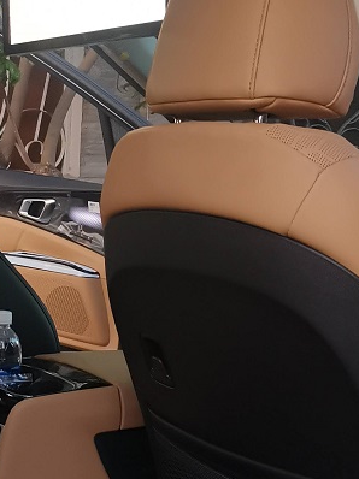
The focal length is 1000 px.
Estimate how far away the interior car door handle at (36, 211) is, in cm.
280.0
